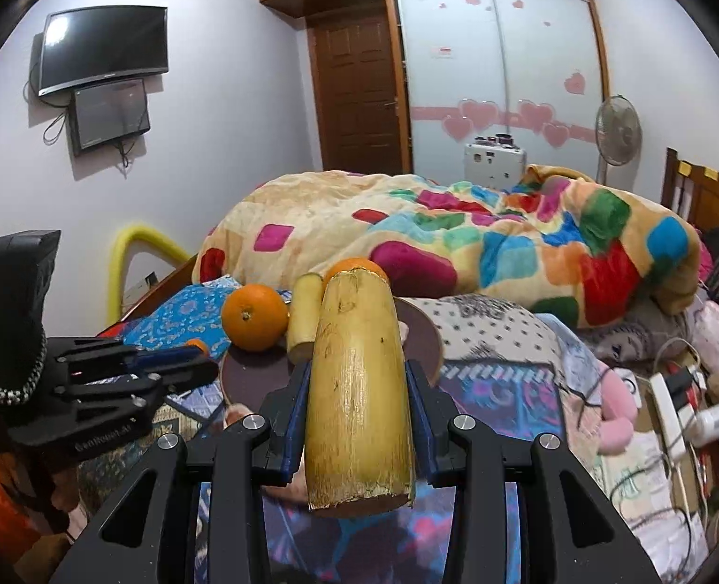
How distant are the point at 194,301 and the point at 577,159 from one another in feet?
7.352

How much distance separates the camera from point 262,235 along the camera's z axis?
650mm

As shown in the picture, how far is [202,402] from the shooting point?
8.66 inches

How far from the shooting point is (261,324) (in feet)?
0.789

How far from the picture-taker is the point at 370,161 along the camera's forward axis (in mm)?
2514

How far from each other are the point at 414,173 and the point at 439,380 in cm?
197.7

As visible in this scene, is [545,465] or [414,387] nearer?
[545,465]

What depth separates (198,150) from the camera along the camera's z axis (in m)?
1.322

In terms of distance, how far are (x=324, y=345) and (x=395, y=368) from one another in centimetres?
2.9

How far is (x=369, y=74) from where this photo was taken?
2057 mm

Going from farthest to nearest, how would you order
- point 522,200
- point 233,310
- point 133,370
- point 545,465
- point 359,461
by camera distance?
1. point 522,200
2. point 233,310
3. point 133,370
4. point 359,461
5. point 545,465

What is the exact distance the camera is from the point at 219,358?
0.273 metres

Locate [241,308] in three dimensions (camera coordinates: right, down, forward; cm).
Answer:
(-10.3, 1.5, 24.0)

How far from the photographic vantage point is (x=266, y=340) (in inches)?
9.70

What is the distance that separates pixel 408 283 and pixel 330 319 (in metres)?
0.360

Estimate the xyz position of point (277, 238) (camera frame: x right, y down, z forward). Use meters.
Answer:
(-0.182, -0.119, 0.624)

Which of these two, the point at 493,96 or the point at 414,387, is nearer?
the point at 414,387

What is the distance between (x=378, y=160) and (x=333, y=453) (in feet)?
8.946

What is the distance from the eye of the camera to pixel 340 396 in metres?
0.091

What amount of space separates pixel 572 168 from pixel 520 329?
2.004 m

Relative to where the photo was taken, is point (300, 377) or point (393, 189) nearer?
point (300, 377)

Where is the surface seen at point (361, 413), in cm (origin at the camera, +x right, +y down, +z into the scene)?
(0.1, 3.8, 8.5)

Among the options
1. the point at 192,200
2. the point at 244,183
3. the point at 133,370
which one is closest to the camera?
the point at 133,370
